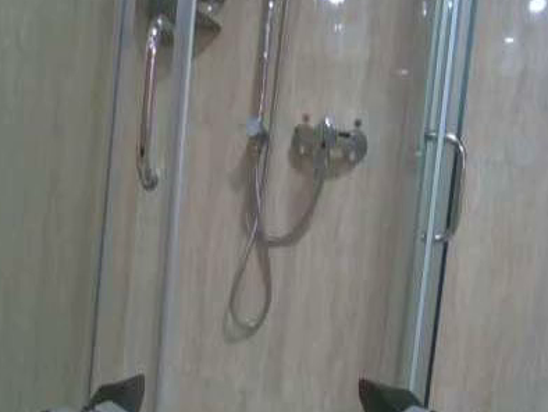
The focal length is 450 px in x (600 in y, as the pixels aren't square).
Measure the straight-line distance from the surface at 372,255 to the surface at 75,326. I need it in feet. Round it. Number only. 3
I need to know: is the surface at 75,326 nearer the camera than the surface at 170,199 is? No.
How far is it from the surface at 506,59 over to the surface at 301,208? I need it in feet. Round it. Number only. 2
How far is the surface at 301,208 from me, looking through this camera? I need it in feet. Round it. Number only. 4
Tell me how far into the scene the surface at 316,373 sits, measured from the camera. I need it in feet. Round it. Number only. 4
Measure the straight-line distance from the surface at 170,199 to the surface at 404,167. I need it in feet. Round it. Number only. 3
Work out how far the surface at 404,167 is from the camera's viewpoint. I need it in feet. Round it. Number only. 4
